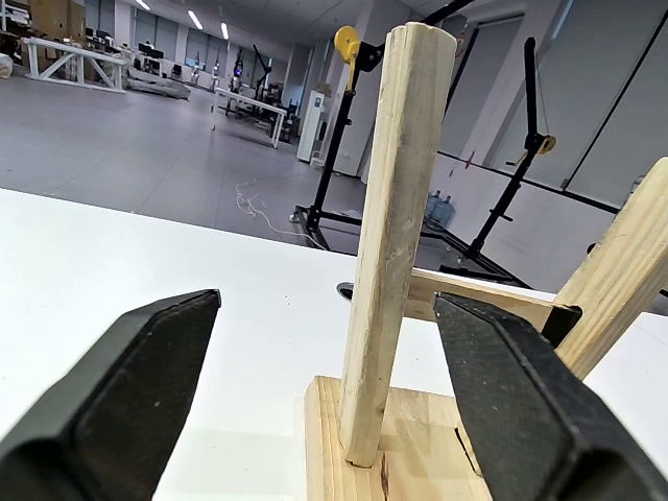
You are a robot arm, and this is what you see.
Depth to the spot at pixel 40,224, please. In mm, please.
The camera is 344 millimeters from the spot at pixel 40,224.

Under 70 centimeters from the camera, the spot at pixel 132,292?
yes

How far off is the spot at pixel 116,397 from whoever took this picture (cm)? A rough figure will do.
Close to 5 centimeters.

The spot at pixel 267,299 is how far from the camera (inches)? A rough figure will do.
The depth is 14 inches.

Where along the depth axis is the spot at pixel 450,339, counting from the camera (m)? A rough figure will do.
I'd say 0.09 meters.

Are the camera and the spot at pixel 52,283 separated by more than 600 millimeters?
no

